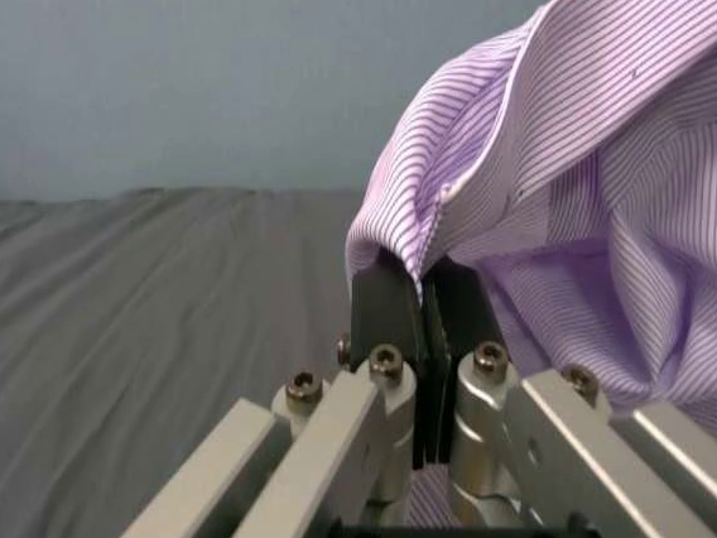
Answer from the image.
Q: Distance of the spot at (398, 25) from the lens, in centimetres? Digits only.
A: 52.5
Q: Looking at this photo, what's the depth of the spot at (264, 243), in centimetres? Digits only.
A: 48.2
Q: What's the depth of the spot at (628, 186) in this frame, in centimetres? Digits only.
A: 14.1
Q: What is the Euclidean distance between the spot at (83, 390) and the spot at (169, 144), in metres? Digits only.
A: 0.399
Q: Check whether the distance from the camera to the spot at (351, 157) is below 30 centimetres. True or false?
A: False
